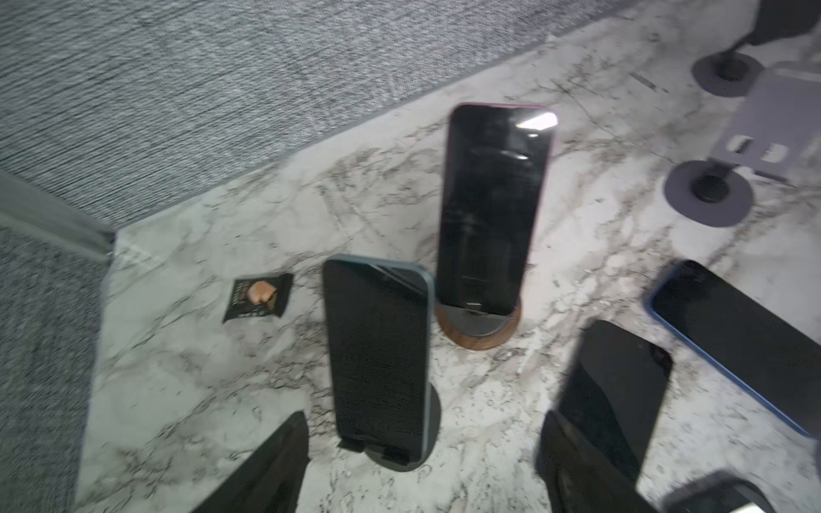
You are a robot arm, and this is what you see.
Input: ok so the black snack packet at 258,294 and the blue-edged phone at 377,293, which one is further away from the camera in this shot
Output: black snack packet
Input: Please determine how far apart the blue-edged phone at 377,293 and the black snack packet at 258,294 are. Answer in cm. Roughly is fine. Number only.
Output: 23
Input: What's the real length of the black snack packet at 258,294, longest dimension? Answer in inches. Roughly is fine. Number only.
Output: 3
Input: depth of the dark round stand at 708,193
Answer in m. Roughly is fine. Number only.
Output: 0.31
